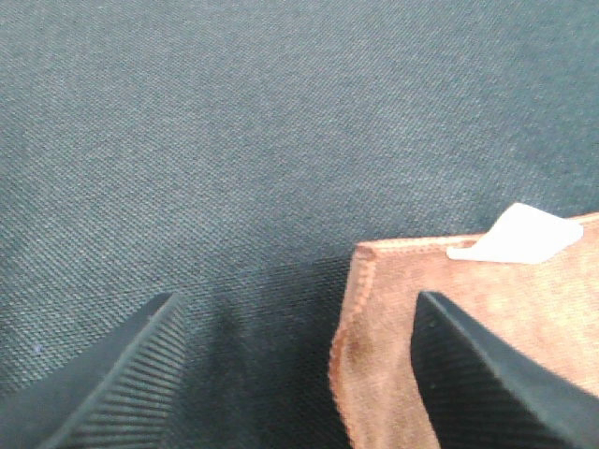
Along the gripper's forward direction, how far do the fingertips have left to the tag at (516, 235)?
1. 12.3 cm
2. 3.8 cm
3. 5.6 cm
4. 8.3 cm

3

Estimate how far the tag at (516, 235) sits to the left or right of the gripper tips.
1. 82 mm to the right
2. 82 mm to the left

1

